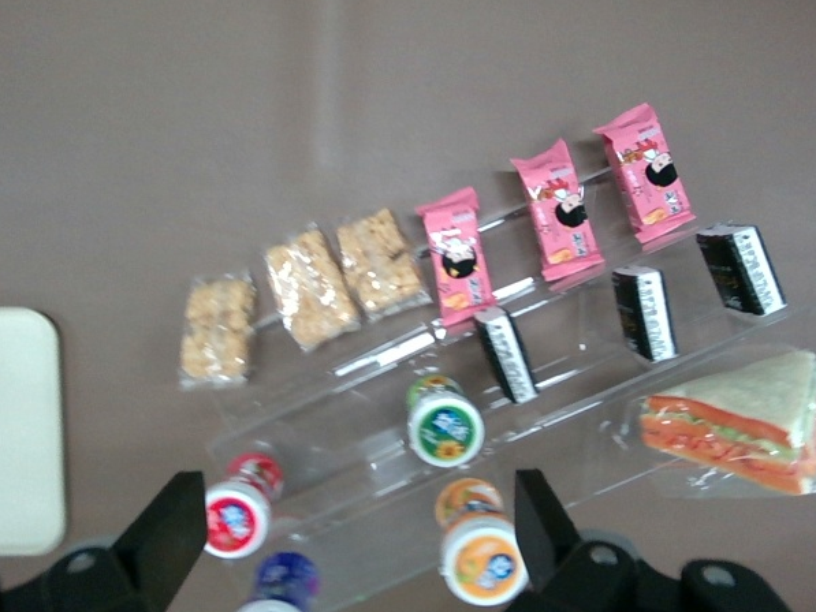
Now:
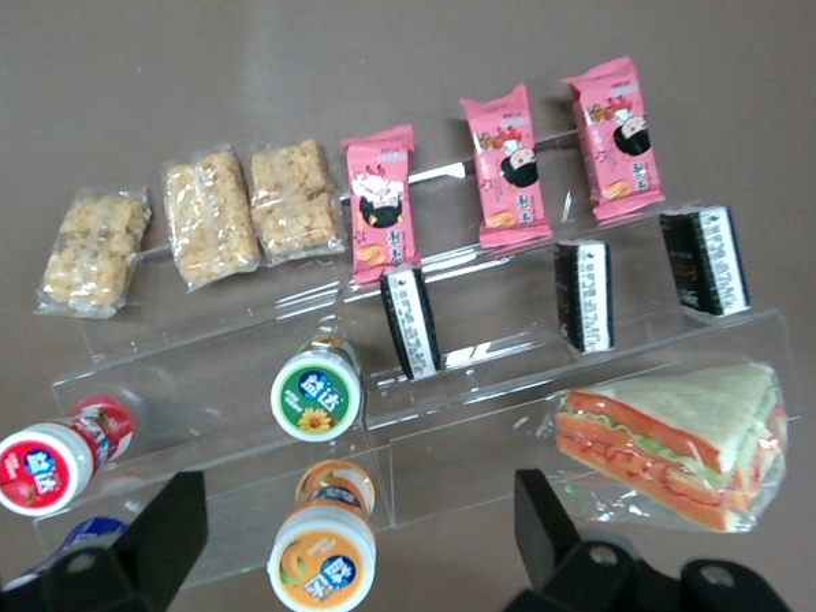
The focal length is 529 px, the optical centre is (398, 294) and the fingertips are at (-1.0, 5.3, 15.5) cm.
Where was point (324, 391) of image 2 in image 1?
[454, 424]
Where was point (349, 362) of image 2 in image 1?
[465, 397]
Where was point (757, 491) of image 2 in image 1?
out of view
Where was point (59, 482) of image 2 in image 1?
[251, 528]
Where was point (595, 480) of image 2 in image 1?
[682, 465]
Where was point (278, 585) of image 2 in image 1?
[456, 584]
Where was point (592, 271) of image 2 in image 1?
[651, 294]
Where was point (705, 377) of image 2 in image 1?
[761, 370]
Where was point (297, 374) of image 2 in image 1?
[429, 415]
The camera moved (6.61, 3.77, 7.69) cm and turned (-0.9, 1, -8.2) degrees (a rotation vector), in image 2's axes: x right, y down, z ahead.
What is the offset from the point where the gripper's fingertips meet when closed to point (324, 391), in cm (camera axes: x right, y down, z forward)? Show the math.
Match in image 1: (454, 424)
Lens distortion: small
Corrected for the turn = (454, 424) rotated by (0.9, -1, 8.2) degrees = (426, 421)
Disparity in x = 426 - 324 = 102 px
Pixels from centre = 426 - 398 = 28 px
Depth = (focal length · move right - pixels from centre · move ahead) / disparity = (529 · 6.61 - 28 · 7.69) / 102 = (3496.69 - 215.32) / 102 = 3281.37 / 102 = 32.2 cm
Right of the camera = (x - centre x) · depth / focal length = (324 - 398) · 32.2 / 529 = -4.5 cm
Down from the camera = (y - centre y) · depth / focal length = (391 - 294) · 32.2 / 529 = 5.9 cm
Offset = (right, down, depth) - fingertips = (-4.5, 5.9, 32.2) - (-1.0, 5.3, 15.5) = (-3.5, 0.6, 16.7) cm
Is that point where the fingertips would close? no
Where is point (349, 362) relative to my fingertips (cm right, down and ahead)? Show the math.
Match in image 1: (465, 397)
Lens distortion: small
Corrected for the turn = (465, 397) rotated by (0.9, -1, 8.2) degrees = (441, 396)
Disparity in x = 441 - 349 = 92 px
Pixels from centre = 441 - 398 = 43 px
Depth = (focal length · move right - pixels from centre · move ahead) / disparity = (529 · 6.61 - 43 · 7.69) / 92 = (3496.69 - 330.67) / 92 = 3166.02 / 92 = 34.4 cm
Right of the camera = (x - centre x) · depth / focal length = (349 - 398) · 34.4 / 529 = -3.2 cm
Down from the camera = (y - centre y) · depth / focal length = (362 - 294) · 34.4 / 529 = 4.4 cm
Offset = (right, down, depth) - fingertips = (-3.2, 4.4, 34.4) - (-1.0, 5.3, 15.5) = (-2.2, -0.9, 18.9) cm
Is that point where the fingertips would close? no
